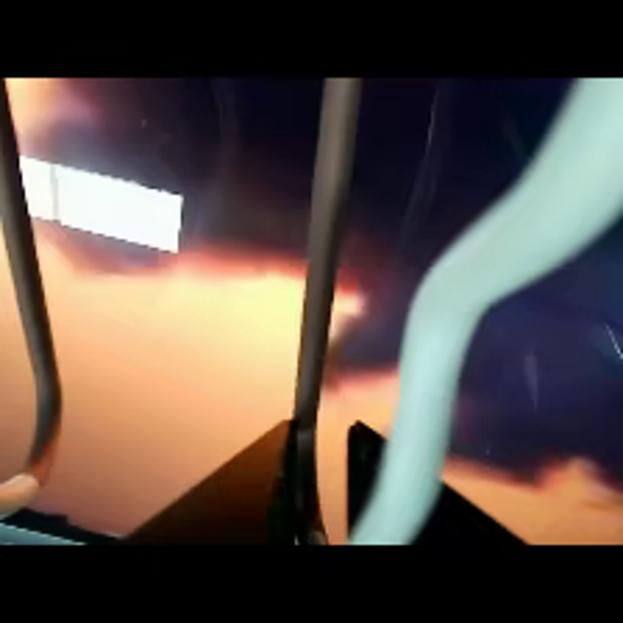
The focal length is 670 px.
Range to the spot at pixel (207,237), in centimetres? Estimated at 18.3 centimetres.
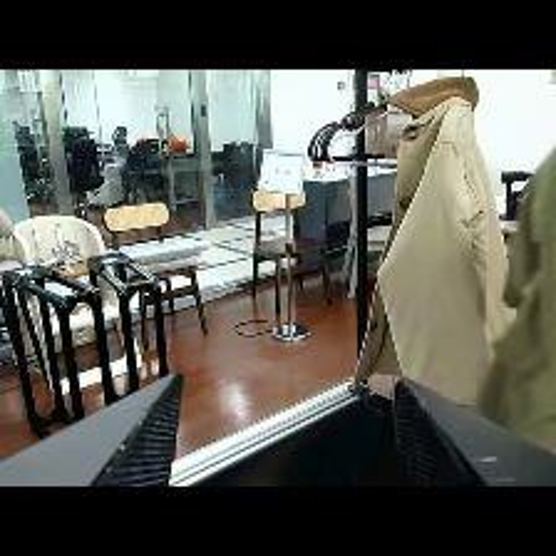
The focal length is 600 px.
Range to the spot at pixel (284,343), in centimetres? Estimated at 287.7 centimetres.
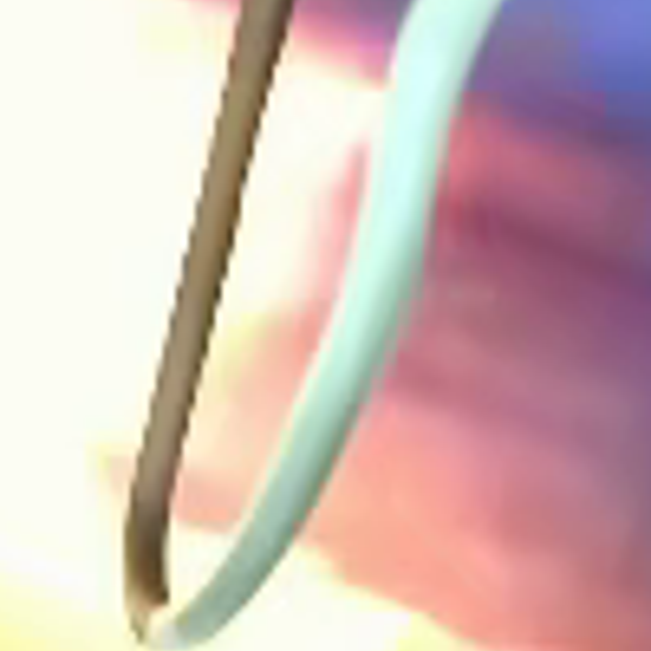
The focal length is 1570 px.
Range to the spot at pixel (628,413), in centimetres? Estimated at 23.5 centimetres.
